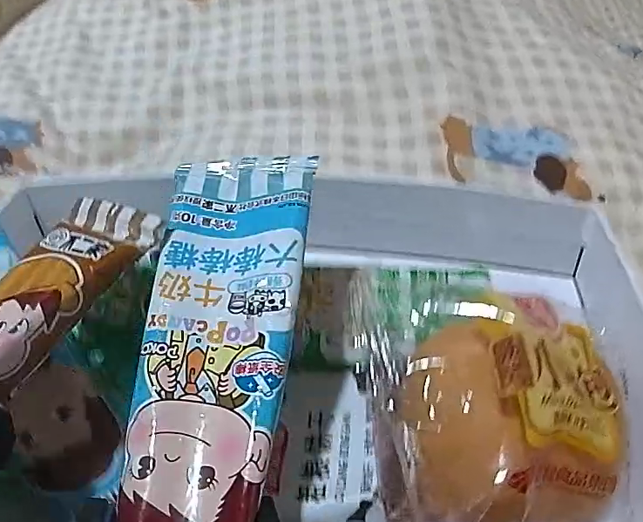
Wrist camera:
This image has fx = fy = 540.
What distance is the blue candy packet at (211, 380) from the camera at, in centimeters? Maybe 11.4 centimeters.
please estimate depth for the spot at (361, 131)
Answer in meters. It's 0.271 meters away.
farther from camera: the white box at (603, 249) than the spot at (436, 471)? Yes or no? Yes
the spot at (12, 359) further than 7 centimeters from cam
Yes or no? Yes
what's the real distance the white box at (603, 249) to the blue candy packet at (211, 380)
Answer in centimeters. I'd say 16.4 centimeters.
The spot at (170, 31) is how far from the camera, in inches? Close to 12.6 inches.
